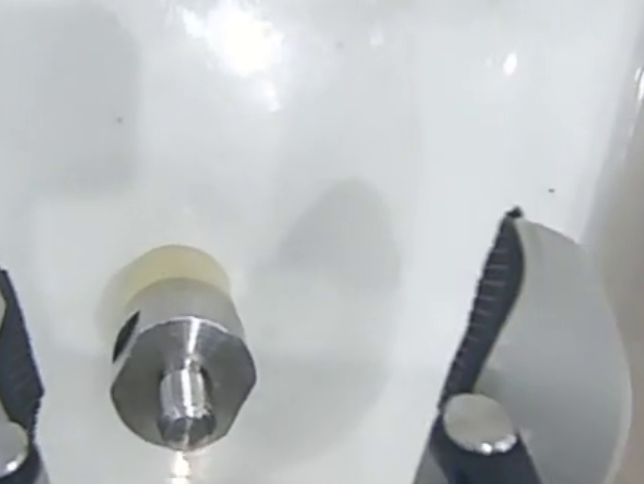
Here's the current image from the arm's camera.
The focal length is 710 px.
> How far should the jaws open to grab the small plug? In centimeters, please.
2.3
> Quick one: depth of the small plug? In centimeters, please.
11.7
